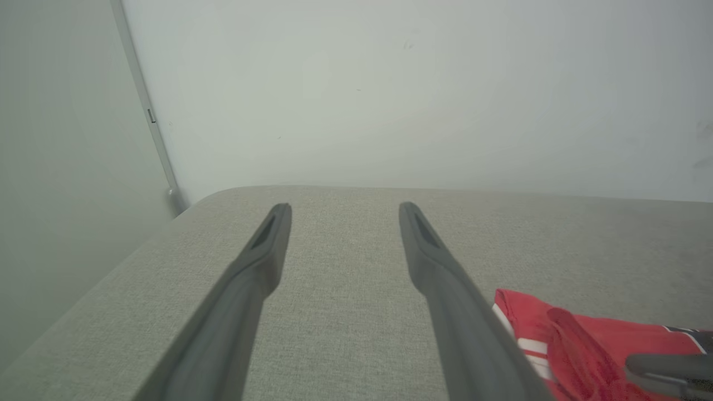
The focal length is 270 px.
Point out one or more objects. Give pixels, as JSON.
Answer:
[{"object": "garment", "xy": [579, 345]}]

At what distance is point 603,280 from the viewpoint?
0.286 m

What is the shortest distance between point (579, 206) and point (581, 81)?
335 mm

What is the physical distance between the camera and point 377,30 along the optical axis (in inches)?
23.13

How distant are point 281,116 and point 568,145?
2.325ft

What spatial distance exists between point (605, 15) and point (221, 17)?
0.818 m

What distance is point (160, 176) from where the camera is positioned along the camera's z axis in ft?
2.529

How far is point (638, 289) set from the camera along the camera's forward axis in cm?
27.2

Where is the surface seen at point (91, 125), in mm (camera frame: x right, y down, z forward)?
(-575, -142, 570)

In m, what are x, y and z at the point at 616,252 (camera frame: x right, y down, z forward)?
(0.324, 0.077, 0.327)

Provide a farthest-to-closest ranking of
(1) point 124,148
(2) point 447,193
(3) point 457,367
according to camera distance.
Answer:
(1) point 124,148, (2) point 447,193, (3) point 457,367

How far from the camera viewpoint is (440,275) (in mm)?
72

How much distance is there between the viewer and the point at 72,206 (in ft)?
1.780

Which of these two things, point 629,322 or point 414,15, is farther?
point 414,15

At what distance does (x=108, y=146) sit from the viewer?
615mm

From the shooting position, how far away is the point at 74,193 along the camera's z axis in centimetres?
54.6

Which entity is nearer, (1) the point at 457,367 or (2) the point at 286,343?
(1) the point at 457,367

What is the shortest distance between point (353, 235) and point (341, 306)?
11.7 centimetres
